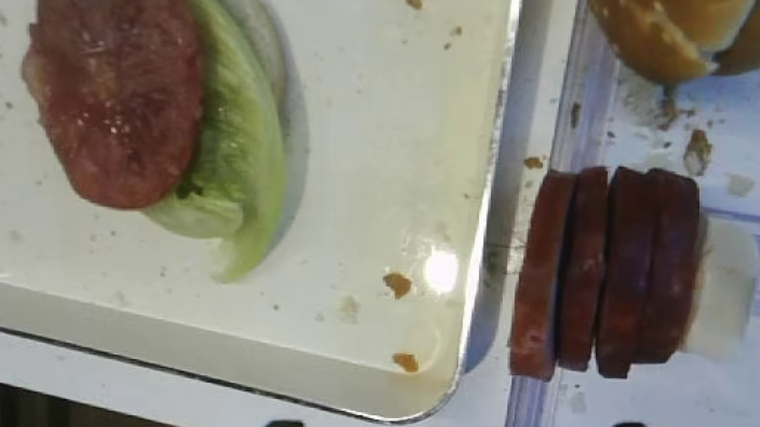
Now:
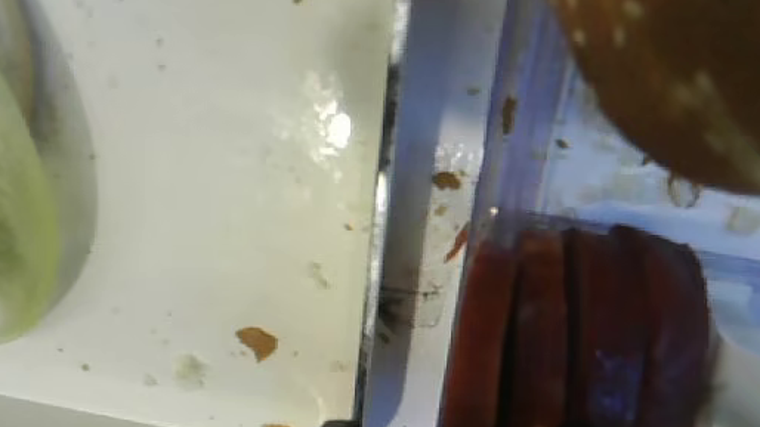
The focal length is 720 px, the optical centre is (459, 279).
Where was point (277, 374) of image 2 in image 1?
[408, 311]
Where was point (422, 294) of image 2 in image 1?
[513, 248]
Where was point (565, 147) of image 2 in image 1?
[613, 136]
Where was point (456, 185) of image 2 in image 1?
[539, 165]
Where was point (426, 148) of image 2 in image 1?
[521, 141]
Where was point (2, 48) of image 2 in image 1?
[270, 75]
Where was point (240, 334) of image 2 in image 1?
[386, 279]
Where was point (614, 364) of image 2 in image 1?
[636, 225]
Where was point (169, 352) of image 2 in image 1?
[336, 294]
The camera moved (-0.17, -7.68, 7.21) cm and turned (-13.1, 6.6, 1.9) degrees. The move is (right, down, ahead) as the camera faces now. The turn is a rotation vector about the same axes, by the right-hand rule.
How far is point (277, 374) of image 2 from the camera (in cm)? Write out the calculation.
In image 1: (408, 311)
Lens distortion: small
With the camera's turn undone = (408, 311) rotated by (13.1, -6.6, -1.9) degrees = (320, 147)
Disparity in y = 147 - 374 = -227 px
Pixels from centre = 147 - 279 = -132 px
Depth = (focal length · move down - pixels from centre · move ahead) / disparity = (720 · (-7.68) - (-132) · 7.21) / (-227) = (-5529.6 - (-951.72)) / (-227) = -4577.88 / (-227) = 20.2 cm
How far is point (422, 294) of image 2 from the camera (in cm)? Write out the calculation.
In image 1: (513, 248)
Lens distortion: small
With the camera's turn undone = (513, 248) rotated by (13.1, -6.6, -1.9) degrees = (426, 78)
Disparity in y = 78 - 294 = -216 px
Pixels from centre = 78 - 279 = -201 px
Depth = (focal length · move down - pixels from centre · move ahead) / disparity = (720 · (-7.68) - (-201) · 7.21) / (-216) = (-5529.6 - (-1449.21)) / (-216) = -4080.39 / (-216) = 18.9 cm
